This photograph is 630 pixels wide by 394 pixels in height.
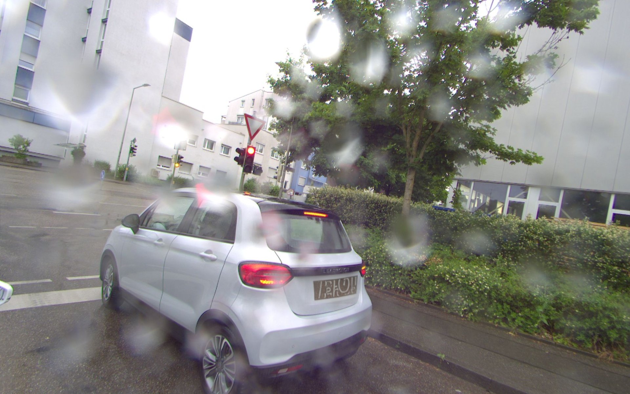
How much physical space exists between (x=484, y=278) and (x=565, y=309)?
112cm

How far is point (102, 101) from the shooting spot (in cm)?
2944

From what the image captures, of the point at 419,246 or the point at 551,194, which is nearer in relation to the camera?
the point at 419,246

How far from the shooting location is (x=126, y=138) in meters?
31.6

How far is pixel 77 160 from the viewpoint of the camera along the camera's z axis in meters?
27.9

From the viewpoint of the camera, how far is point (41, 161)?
30.8m

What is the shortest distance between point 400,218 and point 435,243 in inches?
41.1

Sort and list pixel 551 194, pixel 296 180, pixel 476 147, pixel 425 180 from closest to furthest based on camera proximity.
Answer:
pixel 476 147 → pixel 551 194 → pixel 425 180 → pixel 296 180

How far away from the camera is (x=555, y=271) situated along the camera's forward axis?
250 inches

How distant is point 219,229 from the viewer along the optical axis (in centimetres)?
320

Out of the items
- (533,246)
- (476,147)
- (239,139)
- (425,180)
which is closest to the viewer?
(533,246)

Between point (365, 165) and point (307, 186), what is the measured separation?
1601 inches

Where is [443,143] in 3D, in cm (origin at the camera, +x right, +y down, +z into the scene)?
(306, -144, 782)

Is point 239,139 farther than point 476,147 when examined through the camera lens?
Yes

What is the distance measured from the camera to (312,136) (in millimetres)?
16321

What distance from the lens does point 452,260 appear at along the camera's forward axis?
7.02 m

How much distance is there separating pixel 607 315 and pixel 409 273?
289cm

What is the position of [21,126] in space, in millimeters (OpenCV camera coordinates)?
(-26563, -6881, 29124)

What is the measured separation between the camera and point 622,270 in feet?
17.8

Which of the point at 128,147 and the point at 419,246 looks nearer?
the point at 419,246

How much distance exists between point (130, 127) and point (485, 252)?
1339 inches

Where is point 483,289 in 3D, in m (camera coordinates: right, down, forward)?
(2.74, 1.32, 5.32)

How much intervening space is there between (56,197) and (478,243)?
56.3 feet
